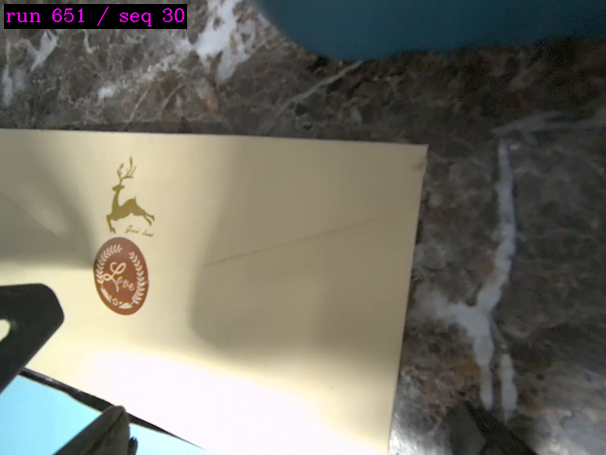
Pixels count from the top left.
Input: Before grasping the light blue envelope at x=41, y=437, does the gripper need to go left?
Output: Yes.
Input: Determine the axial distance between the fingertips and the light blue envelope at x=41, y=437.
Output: About 43 millimeters.
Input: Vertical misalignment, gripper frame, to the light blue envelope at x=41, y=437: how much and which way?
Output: 76 millimeters down.
